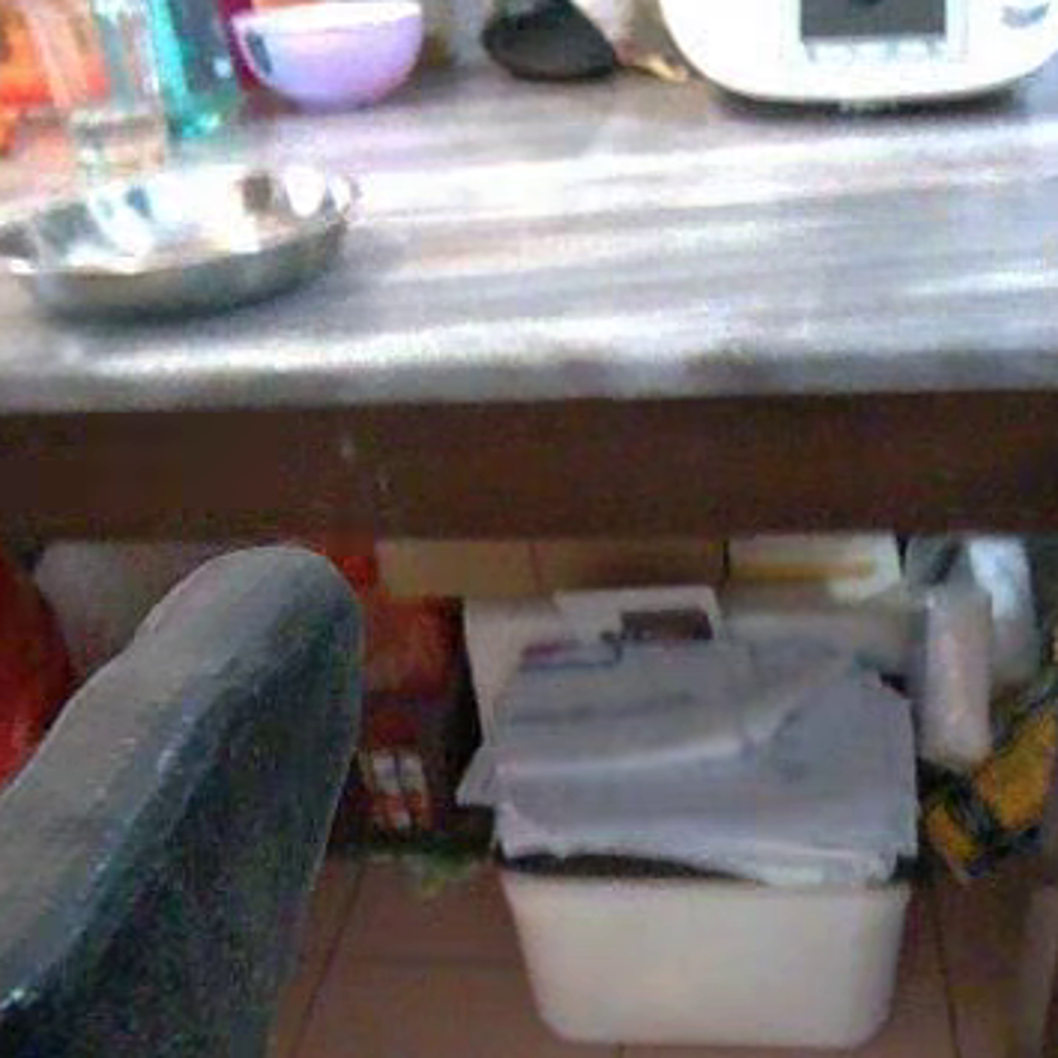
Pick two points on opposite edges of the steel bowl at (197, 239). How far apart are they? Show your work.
Physical span ≈ 15.0 cm
Edges: (5, 261), (344, 223)
Span in pixels = sqrt((344 - 5)^2 + (261 - 223)^2) = 341 px
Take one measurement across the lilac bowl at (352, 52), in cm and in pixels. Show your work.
Physical span ≈ 12.8 cm
Edges: (242, 59), (421, 49)
Span in pixels = sqrt((421 - 242)^2 + (59 - 49)^2) = 179 px
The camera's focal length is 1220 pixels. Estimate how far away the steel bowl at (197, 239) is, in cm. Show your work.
Distance = focal length * physical span / span in pixels = 1220 * 15.0 / 341 = 53.7 cm
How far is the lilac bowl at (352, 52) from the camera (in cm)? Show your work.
Distance = focal length * physical span / span in pixels = 1220 * 12.8 / 179 = 87.2 cm
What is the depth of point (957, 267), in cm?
50.6
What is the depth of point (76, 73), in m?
0.731
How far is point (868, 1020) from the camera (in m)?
1.002
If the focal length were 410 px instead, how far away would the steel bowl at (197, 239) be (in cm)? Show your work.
Distance = focal length * physical span / span in pixels = 410 * 15.0 / 341 = 18.0 cm
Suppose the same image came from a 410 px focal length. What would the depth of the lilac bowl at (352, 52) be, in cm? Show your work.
Distance = focal length * physical span / span in pixels = 410 * 12.8 / 179 = 29.3 cm
